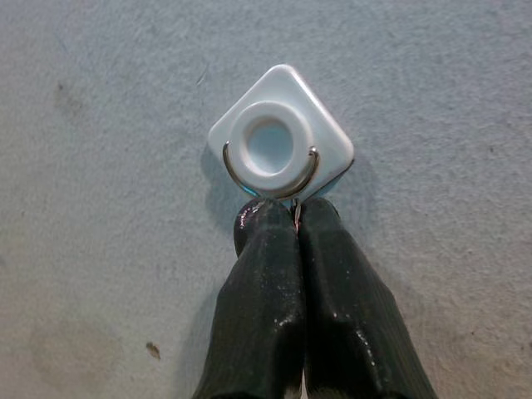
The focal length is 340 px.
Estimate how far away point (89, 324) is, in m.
0.19
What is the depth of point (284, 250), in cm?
7.2
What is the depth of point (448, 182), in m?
0.10
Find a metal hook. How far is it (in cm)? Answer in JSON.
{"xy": [281, 194], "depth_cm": 11.5}
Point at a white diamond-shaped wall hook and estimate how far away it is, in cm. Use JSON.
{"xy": [279, 143], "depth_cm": 11.7}
